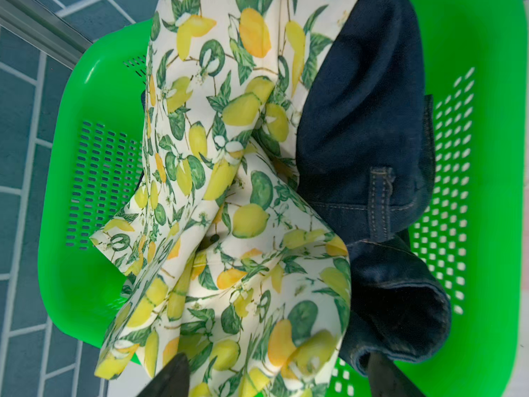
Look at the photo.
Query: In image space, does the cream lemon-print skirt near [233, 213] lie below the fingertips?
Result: No.
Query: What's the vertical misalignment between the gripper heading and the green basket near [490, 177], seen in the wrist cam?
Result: I'd say 5.1cm up.
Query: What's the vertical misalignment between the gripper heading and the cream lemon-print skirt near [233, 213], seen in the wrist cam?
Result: I'd say 1.7cm up.
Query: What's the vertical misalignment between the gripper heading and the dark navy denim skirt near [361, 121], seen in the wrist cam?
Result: I'd say 7.1cm up.
